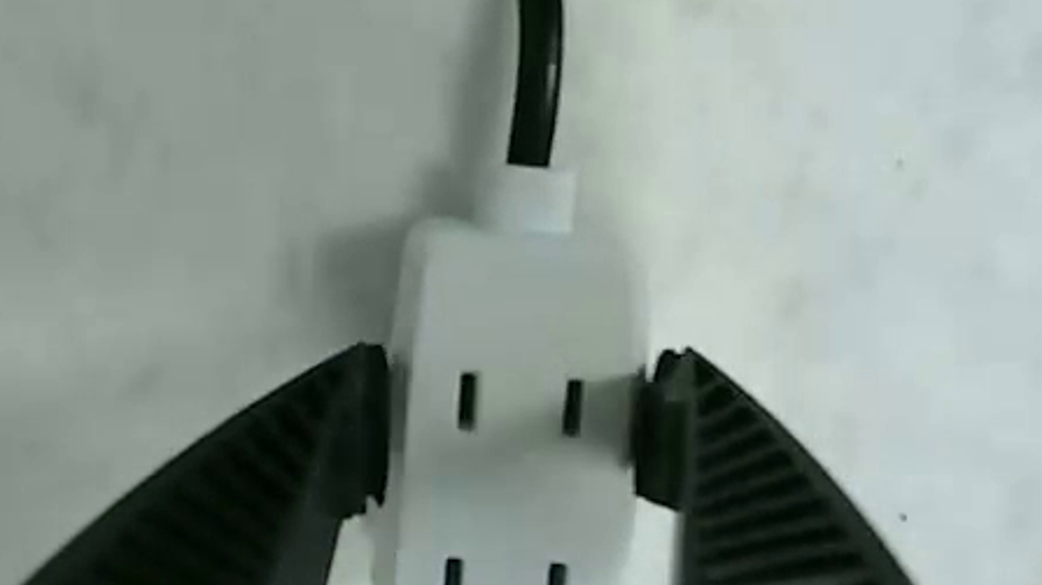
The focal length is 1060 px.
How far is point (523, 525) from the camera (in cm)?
12.5
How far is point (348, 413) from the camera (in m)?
0.118
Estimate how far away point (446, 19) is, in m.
0.136
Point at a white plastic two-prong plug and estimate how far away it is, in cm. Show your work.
Location: (516, 343)
Endpoints: (393, 401), (631, 417)
Apparent size = √((631 − 393)² + (417 − 401)²) = 239 px
Physical size ≈ 2.8 cm
Distance = focal length × physical size ÷ apparent size = 1060 × 2.8 ÷ 239 = 12.4 cm
